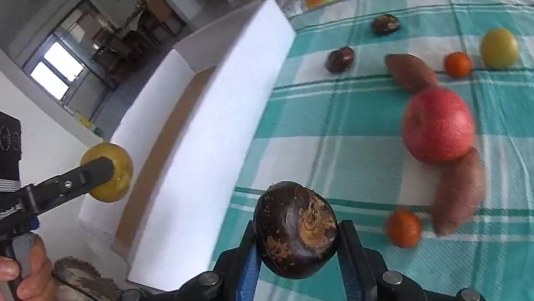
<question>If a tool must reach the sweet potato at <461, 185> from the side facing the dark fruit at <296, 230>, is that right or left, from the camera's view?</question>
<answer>Left</answer>
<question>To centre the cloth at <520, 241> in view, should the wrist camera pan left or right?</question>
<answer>Right</answer>
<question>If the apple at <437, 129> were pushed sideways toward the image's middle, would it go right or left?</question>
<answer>Left</answer>
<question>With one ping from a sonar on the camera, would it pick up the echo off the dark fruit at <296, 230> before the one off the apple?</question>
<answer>Yes</answer>
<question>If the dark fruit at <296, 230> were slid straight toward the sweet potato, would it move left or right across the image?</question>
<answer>Right</answer>
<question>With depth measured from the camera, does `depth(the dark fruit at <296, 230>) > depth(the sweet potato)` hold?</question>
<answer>No</answer>
